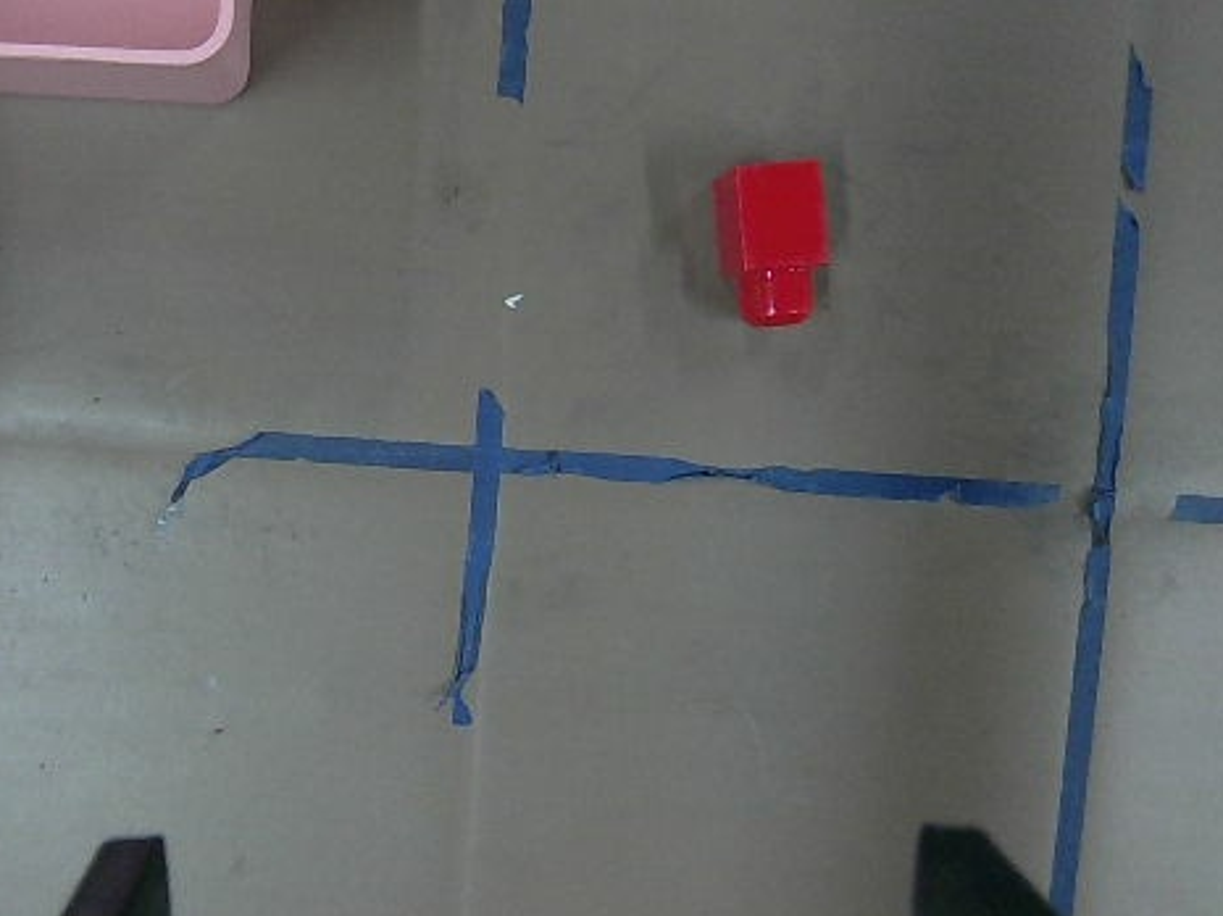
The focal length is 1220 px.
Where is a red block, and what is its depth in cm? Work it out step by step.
Position in the image: (774, 235)
Edge pixels: (768, 161), (779, 323)
Span in the image = √((779 - 768)² + (323 - 161)²) = 162 px
True span ≈ 5.8 cm
Depth = focal length · true span / span in the image = 1220 · 5.8 / 162 = 43.7 cm
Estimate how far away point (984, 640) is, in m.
0.472
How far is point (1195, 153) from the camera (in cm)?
46.4
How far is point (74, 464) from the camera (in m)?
0.457
